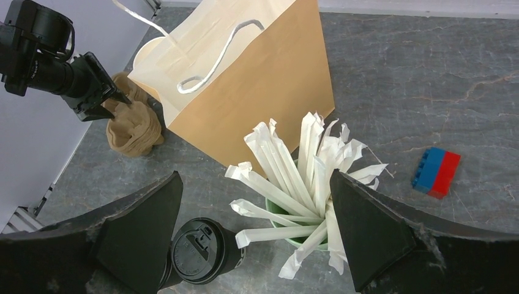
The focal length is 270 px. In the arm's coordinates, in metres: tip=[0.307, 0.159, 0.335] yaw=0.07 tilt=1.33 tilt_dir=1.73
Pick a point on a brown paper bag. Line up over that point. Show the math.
Brown paper bag: pixel (269, 82)
Going straight down, the gripper lands at: (310, 225)
Gap right in the picture ≈ -0.025 m
Gap up in the picture ≈ 0.158 m
Picture right, in the arm's axes = (cos(yaw), sin(yaw)) = (cos(0.07), sin(0.07)) = (0.998, 0.070)
Picture up, in the arm's axes = (-sin(yaw), cos(yaw)) = (-0.070, 0.998)
Move = gap right · picture right + gap up · picture up = -0.025 · (0.998, 0.070) + 0.158 · (-0.070, 0.998) = (-0.036, 0.156) m
New position = tip + move = (0.307, 0.159) + (-0.036, 0.156) = (0.271, 0.315) m
Length of the move = √((-0.036)² + 0.156²) = 0.160 m
Lined up before the move (within 0.02 m)? 0.160 ≥ 0.02, so no
